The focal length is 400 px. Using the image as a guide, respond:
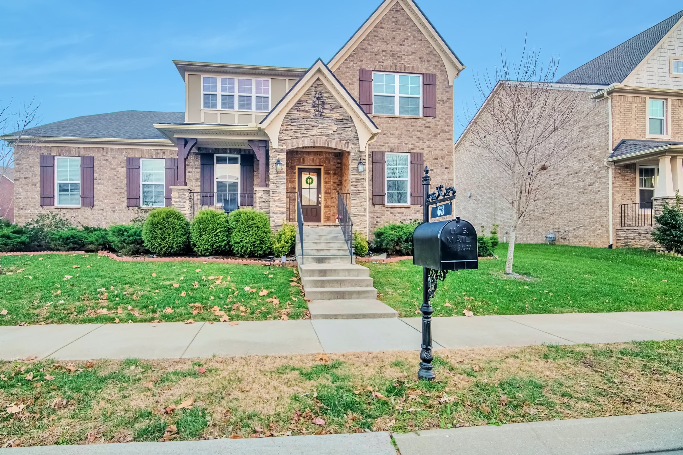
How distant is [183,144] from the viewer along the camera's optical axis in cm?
1355

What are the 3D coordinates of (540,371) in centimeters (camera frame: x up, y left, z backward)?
(-150, -208, -412)

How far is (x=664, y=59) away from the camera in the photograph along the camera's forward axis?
1650 cm

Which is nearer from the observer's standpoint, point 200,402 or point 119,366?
point 200,402

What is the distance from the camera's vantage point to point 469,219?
24.0 meters

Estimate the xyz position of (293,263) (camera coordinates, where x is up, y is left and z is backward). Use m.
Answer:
(-0.98, 1.32, -10.80)

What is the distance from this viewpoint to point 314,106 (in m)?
12.3

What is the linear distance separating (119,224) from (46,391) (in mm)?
11774

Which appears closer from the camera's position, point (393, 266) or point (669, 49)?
point (393, 266)

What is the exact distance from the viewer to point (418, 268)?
10641 mm

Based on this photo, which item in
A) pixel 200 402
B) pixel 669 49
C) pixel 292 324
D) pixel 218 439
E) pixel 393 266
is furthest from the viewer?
pixel 669 49

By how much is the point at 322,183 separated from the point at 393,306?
27.4 feet

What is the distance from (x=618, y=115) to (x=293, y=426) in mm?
18044

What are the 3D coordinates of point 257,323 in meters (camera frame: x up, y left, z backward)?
(-1.50, 1.31, -6.16)

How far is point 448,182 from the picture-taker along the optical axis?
51.2 feet

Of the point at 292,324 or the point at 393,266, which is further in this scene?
the point at 393,266

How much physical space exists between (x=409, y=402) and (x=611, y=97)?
17.2 meters

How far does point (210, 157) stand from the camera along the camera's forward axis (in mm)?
15539

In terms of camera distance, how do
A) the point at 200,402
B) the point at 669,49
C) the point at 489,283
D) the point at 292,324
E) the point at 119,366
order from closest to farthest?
the point at 200,402
the point at 119,366
the point at 292,324
the point at 489,283
the point at 669,49

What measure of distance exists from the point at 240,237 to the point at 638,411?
9714mm

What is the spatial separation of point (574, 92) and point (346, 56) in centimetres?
957

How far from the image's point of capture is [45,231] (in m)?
13.9

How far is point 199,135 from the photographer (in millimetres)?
13641
